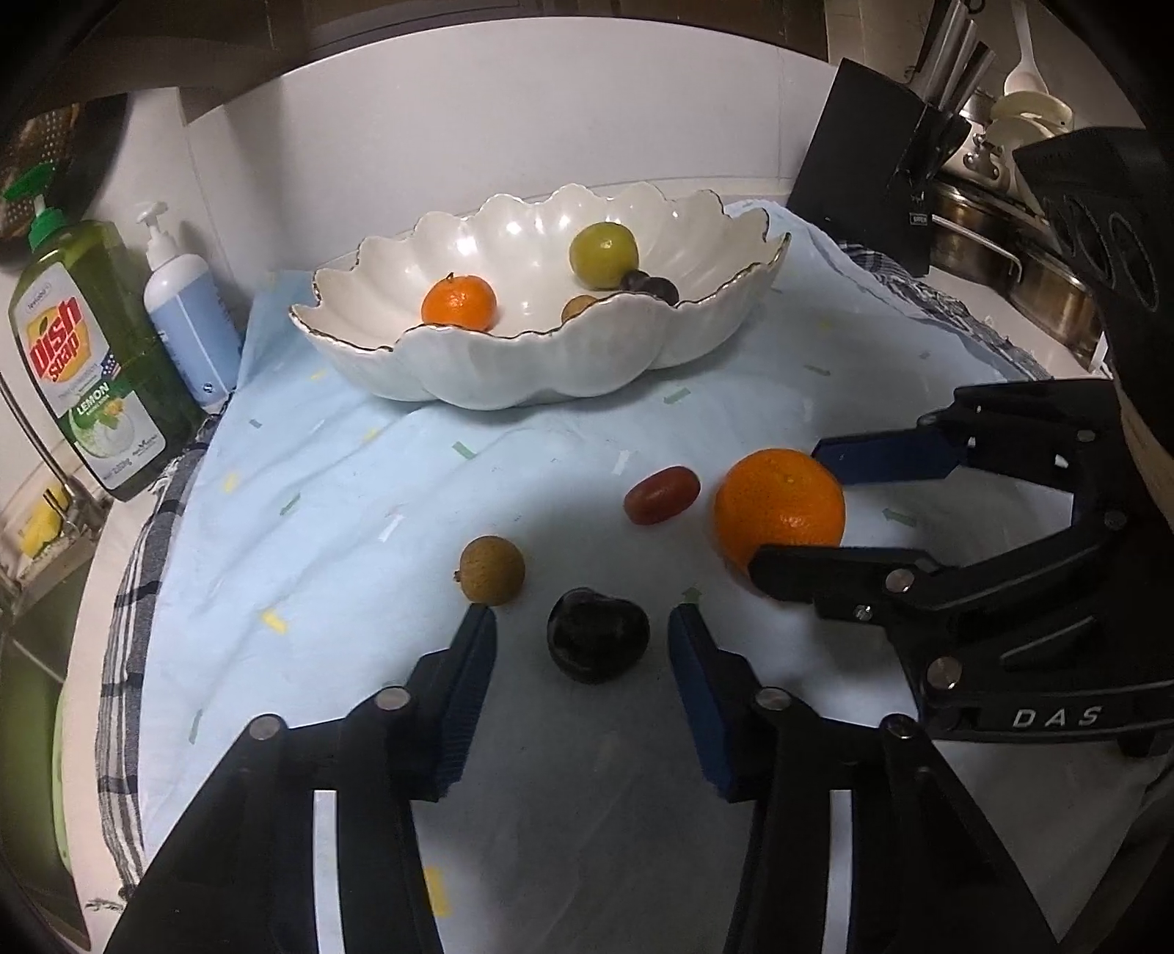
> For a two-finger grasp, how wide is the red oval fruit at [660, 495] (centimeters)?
1.7 cm
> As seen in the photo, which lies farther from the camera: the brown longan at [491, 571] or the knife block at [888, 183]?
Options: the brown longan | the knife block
the knife block
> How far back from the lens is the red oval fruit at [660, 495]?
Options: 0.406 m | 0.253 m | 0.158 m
0.158 m
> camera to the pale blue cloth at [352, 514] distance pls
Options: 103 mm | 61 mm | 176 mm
176 mm
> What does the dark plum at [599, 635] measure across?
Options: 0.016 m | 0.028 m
0.028 m
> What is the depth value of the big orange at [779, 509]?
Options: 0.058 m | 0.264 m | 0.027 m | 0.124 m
0.124 m
